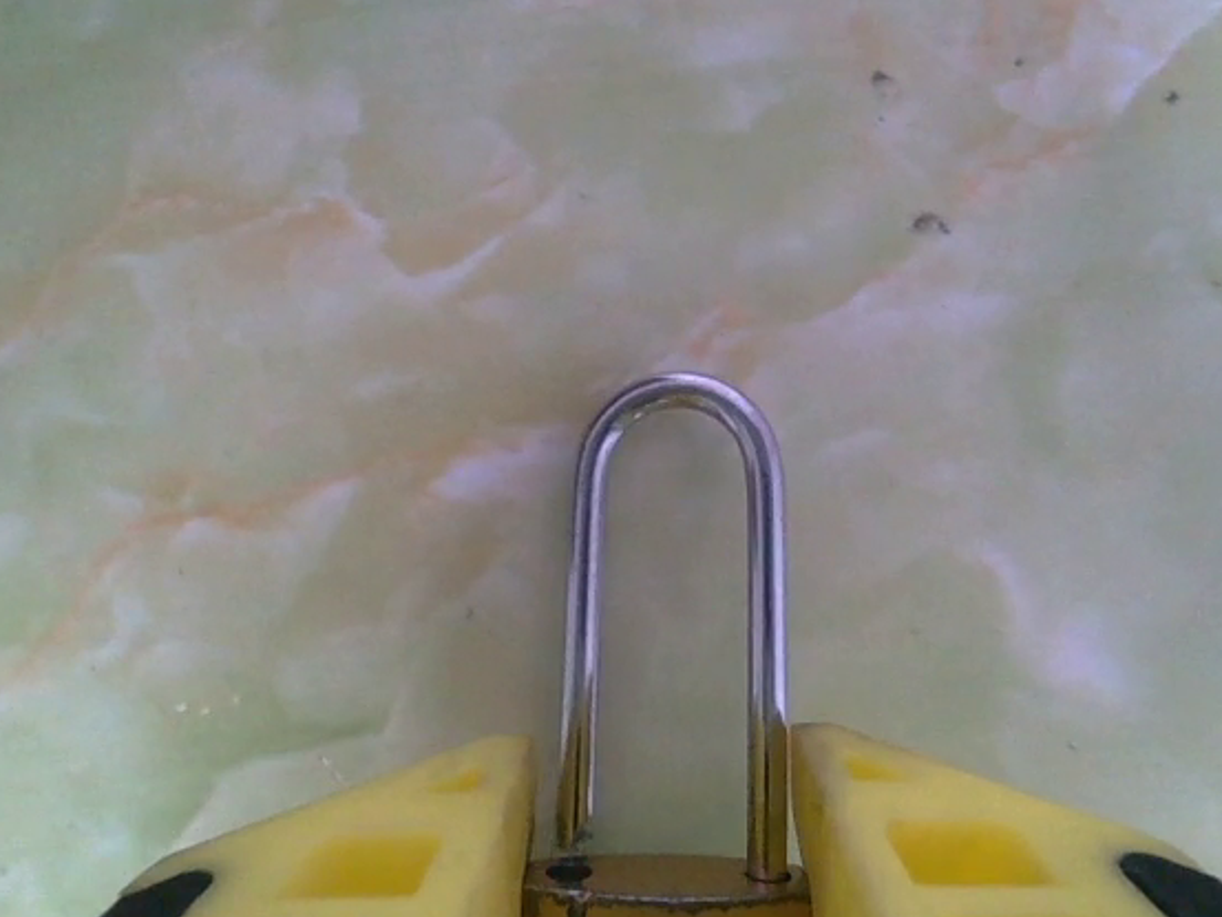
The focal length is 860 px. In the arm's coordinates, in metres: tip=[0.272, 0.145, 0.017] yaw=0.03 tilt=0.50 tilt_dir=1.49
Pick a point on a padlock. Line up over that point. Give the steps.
Padlock: at (659, 911)
Spot straight below the gripper: (658, 749)
Error right in the image ≈ -0.001 m
Error up in the image ≈ -0.008 m
Image right, in the arm's axes = (cos(yaw), sin(yaw)) = (cos(0.03), sin(0.03)) = (1.000, 0.030)
Image up, in the arm's axes = (-sin(yaw), cos(yaw)) = (-0.030, 1.000)
Move = error right × image right + error up × image up = -0.001 × (1.000, 0.030) + (-0.008) × (-0.030, 1.000) = (-0.001, -0.008) m
Target = tip + move = (0.272, 0.145) + (-0.001, -0.008) = (0.271, 0.137) m
Length of the move = √((-0.001)² + (-0.008)²) = 0.008 m
Lined up to begin with (within 0.02 m)? 0.008 < 0.02, so yes
